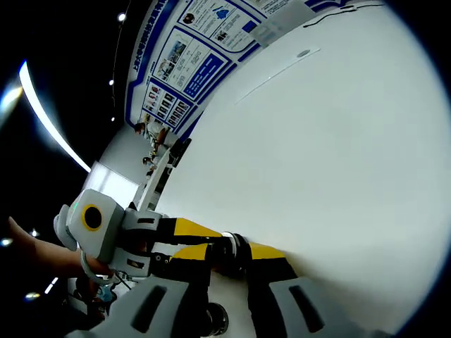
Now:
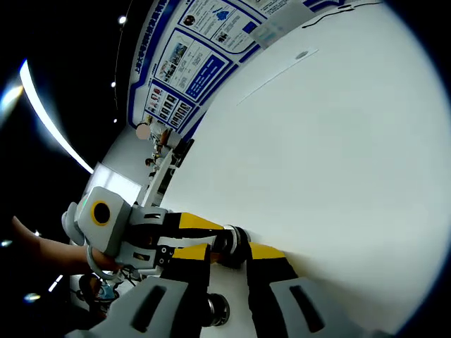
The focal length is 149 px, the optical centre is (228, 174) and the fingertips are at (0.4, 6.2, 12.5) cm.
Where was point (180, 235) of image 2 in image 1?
[176, 241]
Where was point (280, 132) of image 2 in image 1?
[279, 133]
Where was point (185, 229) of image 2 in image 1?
[181, 236]
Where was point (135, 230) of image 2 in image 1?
[129, 235]
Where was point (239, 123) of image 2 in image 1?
[237, 124]
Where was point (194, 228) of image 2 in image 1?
[190, 235]
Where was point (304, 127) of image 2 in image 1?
[304, 128]
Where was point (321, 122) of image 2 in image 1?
[322, 123]
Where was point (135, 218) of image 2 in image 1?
[128, 223]
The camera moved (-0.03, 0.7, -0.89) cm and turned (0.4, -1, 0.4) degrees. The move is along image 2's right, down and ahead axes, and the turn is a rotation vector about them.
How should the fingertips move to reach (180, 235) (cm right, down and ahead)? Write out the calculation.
Same point in image 1: (176, 241)
Lens distortion: too large to triangulate
Depth ≈ 14.3 cm
Right of the camera ≈ -5.0 cm
Down from the camera ≈ 6.5 cm
From the fingertips = (right, down, depth) − fingertips = (-5.0, 6.5, 14.3) − (0.4, 6.2, 12.5) = (-5.4, 0.3, 1.8) cm
Would the fingertips close on that exact spot? no
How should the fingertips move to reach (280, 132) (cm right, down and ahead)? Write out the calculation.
Same point in image 1: (279, 133)
Lens distortion: small
Corrected for the turn = (279, 133) rotated by (-0.4, 1, -0.4) degrees = (282, 134)
Parallax in x = 282 − 280 = 2 px, too small to triangulate
Depth ≈ 18.4 cm
Right of the camera ≈ 6.9 cm
Down from the camera ≈ -5.6 cm
From the fingertips = (right, down, depth) − fingertips = (6.9, -5.6, 18.4) − (0.4, 6.2, 12.5) = (6.5, -11.8, 5.9) cm
Would the fingertips close on that exact spot? no
